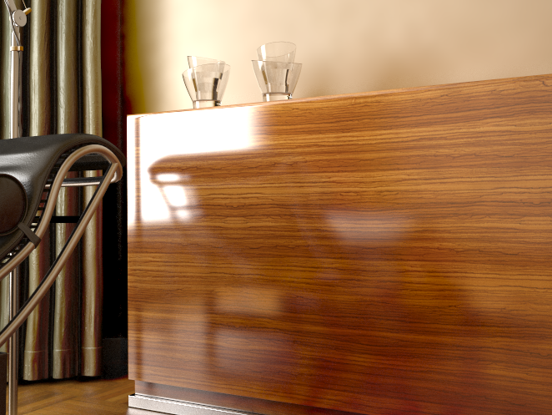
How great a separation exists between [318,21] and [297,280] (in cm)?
93

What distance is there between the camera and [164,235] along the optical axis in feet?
7.36

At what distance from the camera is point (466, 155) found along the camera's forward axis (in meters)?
1.73

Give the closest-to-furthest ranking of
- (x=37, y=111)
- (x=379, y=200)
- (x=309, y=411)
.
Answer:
(x=379, y=200) < (x=309, y=411) < (x=37, y=111)

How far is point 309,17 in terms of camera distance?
8.05 ft

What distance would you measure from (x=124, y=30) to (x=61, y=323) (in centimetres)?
114

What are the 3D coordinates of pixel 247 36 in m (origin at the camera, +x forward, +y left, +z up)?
(2.59, 0.10, 0.61)

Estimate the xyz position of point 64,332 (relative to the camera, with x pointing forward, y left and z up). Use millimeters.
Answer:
(2642, 732, -429)

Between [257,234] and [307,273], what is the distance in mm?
187

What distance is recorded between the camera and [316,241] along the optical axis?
6.44ft

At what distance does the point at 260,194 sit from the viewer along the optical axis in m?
2.05

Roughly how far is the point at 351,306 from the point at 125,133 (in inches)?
54.8

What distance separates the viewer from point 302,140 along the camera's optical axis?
1975 mm

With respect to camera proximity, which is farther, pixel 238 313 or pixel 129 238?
pixel 129 238

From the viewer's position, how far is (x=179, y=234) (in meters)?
2.21

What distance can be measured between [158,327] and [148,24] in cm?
123

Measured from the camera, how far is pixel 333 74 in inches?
95.0

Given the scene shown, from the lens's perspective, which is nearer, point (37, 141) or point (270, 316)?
point (37, 141)

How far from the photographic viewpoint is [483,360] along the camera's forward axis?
1733mm

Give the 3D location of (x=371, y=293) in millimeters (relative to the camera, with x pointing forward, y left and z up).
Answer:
(1880, -241, -215)

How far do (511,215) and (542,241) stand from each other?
88 millimetres

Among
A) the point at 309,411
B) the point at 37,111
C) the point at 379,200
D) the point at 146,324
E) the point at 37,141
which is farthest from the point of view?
the point at 37,111

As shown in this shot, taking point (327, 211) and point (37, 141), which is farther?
point (327, 211)
